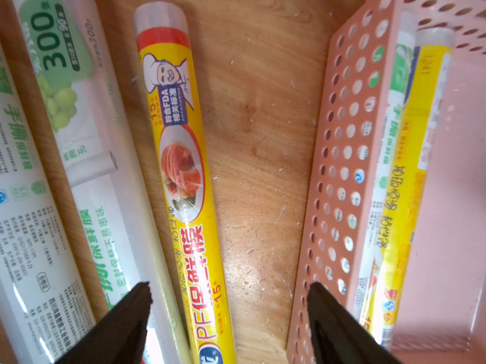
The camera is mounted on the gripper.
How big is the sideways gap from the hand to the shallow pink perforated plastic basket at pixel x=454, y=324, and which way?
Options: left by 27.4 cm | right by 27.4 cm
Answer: right by 27.4 cm
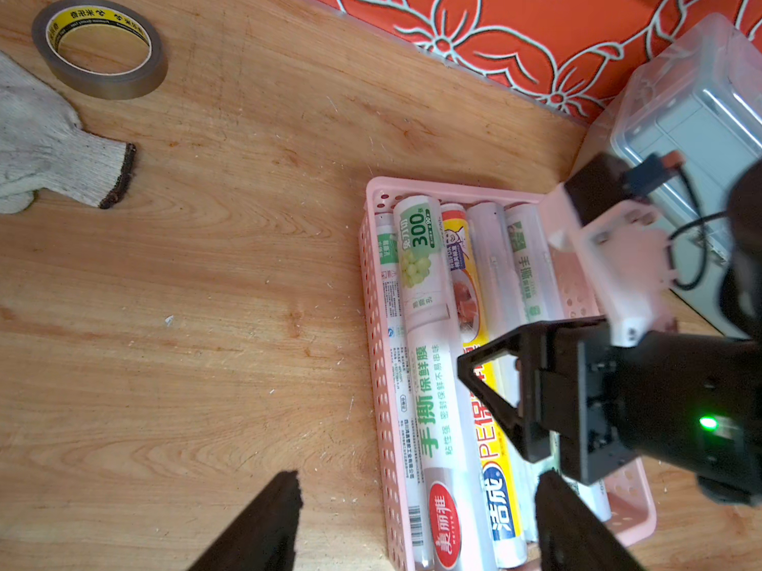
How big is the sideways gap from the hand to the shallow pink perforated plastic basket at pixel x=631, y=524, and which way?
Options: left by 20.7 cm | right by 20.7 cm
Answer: right by 20.7 cm
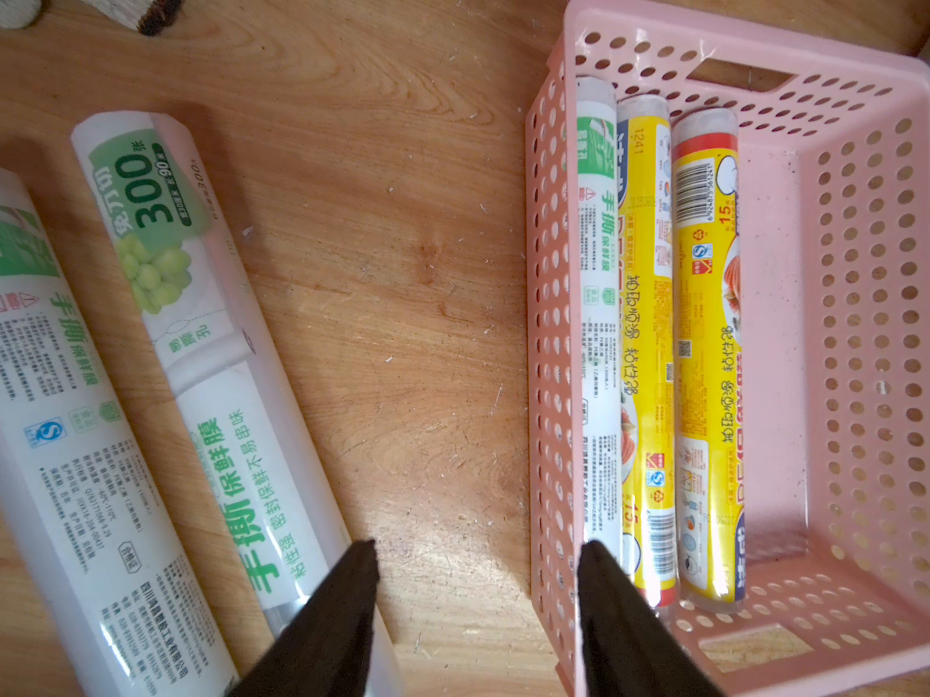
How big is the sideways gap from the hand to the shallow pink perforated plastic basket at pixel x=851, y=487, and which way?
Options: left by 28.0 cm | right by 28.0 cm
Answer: right by 28.0 cm
